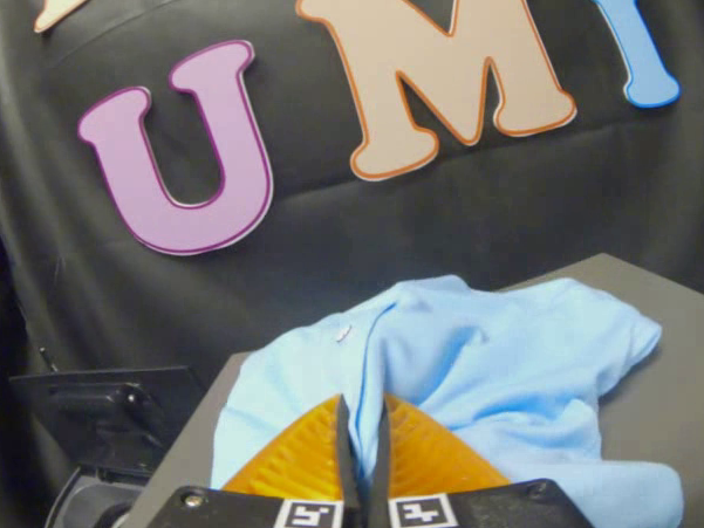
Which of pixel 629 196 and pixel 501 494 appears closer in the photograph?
pixel 501 494

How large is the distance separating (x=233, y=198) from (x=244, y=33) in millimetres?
254

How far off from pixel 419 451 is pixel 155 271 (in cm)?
53.0

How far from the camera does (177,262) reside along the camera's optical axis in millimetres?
518

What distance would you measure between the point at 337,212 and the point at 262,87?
0.208 meters

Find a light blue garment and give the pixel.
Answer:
(498, 364)

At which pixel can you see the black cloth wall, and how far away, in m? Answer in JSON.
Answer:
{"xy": [428, 212], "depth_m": 0.472}

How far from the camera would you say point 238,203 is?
480 mm

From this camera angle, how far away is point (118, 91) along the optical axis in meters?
0.427

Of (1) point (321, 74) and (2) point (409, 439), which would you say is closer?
(2) point (409, 439)

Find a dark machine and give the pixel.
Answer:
(89, 506)

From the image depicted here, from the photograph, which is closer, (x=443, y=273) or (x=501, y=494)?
(x=501, y=494)

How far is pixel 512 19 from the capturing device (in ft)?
1.211

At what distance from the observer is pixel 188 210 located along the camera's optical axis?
48.9 centimetres

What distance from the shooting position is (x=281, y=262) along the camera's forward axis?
1.668 feet

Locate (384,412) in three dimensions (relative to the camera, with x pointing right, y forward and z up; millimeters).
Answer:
(11, 124, -59)

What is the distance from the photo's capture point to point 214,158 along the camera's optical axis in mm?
463

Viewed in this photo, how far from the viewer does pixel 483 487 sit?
0.250ft

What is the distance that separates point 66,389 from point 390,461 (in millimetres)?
459

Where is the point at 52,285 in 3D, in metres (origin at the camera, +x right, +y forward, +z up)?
(-0.510, 0.505, -0.052)
